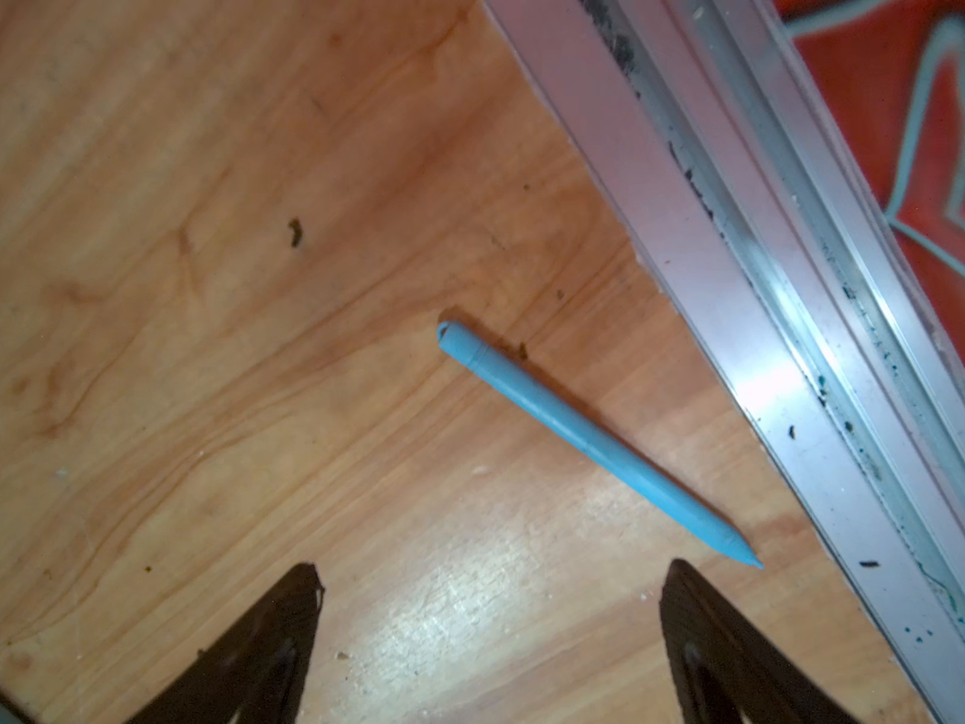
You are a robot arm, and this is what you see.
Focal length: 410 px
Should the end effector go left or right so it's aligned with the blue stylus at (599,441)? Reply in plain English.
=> From the hand's current position, the blue stylus at (599,441) is to the right.
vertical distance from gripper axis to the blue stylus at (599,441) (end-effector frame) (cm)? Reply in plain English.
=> The gripper's vertical error to the blue stylus at (599,441), expressed in its own frame, is 1.2 centimeters up.
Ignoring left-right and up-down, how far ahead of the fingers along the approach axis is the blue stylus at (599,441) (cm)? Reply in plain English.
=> Measured along the approach axis, the fingertips are short of the blue stylus at (599,441) by 3.5 centimeters.
